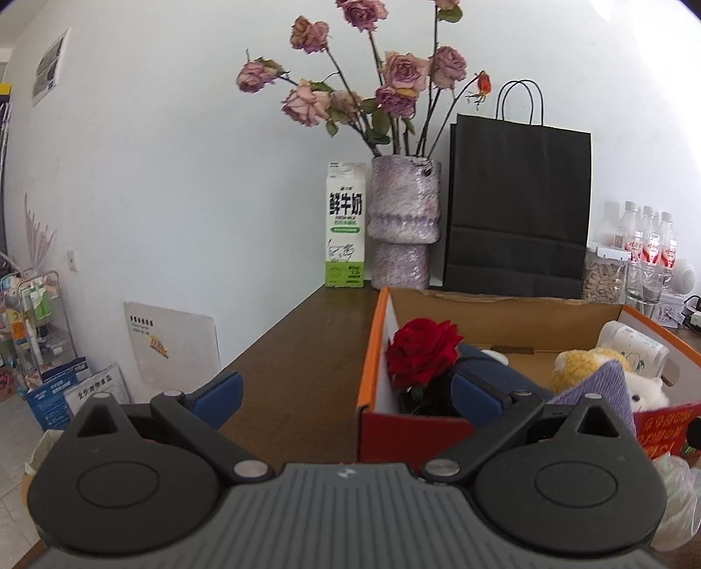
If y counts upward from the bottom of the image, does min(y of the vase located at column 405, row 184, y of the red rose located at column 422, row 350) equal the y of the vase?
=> no
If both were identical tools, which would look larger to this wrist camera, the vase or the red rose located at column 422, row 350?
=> the red rose
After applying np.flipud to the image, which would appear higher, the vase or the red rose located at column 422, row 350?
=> the red rose
